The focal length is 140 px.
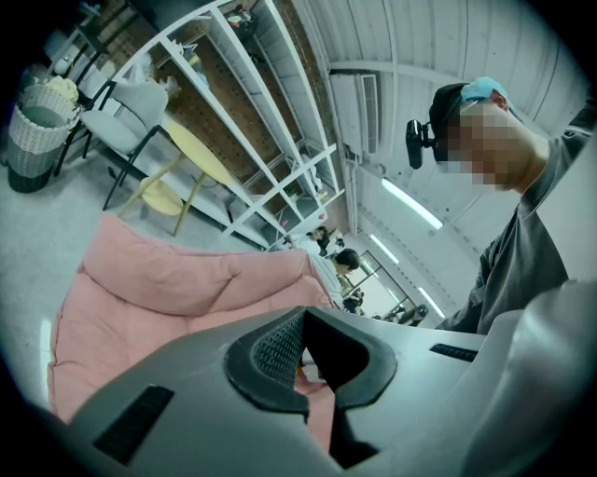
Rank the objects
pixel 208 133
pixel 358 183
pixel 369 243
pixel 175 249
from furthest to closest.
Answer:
pixel 369 243 → pixel 358 183 → pixel 208 133 → pixel 175 249

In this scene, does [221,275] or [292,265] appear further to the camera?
[292,265]

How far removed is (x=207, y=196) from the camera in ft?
5.49

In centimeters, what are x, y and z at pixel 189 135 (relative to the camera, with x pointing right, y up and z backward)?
(-80.5, 74.7, -72.7)

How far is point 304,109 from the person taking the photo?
54.13 inches

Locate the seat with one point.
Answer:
[169, 279]

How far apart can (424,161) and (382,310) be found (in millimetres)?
5441

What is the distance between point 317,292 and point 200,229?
5.231 feet

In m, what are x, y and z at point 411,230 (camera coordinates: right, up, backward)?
(2.628, 0.186, -2.862)

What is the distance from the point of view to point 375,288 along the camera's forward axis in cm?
525.4

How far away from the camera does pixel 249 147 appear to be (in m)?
1.25

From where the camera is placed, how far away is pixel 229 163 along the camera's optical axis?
178.1 centimetres

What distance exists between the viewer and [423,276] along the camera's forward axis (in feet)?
10.20

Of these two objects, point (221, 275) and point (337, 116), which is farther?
point (337, 116)

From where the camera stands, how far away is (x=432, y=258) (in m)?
2.65

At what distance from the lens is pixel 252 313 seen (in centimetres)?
44.1

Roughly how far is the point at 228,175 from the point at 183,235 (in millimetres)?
748

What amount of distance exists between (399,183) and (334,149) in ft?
5.00
